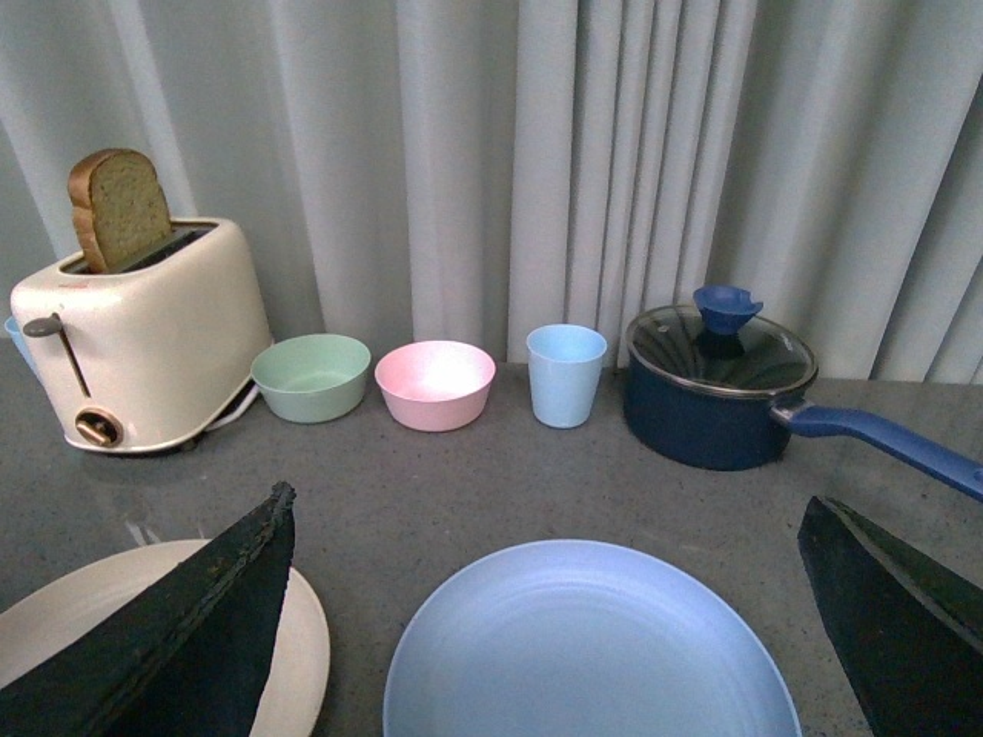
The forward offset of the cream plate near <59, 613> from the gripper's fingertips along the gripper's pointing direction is 17.9 cm.
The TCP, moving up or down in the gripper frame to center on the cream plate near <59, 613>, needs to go 25.2 cm down.
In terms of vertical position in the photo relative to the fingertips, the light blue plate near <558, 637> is further down.
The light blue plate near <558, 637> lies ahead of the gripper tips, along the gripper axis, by 17.7 cm.
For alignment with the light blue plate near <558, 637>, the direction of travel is right.
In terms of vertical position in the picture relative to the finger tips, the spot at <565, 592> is further down.
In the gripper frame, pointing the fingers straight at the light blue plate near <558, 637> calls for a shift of 3.4 cm right and 27.0 cm down.
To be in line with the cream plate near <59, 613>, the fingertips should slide 28.2 cm left.
